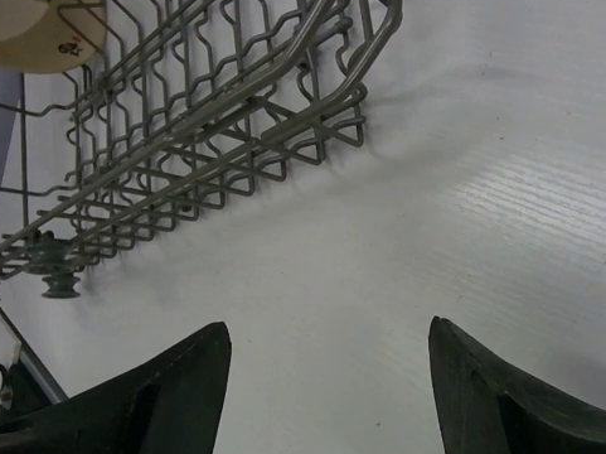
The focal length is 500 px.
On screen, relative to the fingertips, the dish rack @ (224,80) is higher.
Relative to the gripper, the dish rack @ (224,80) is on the left.
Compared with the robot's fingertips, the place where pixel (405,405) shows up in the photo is lower.
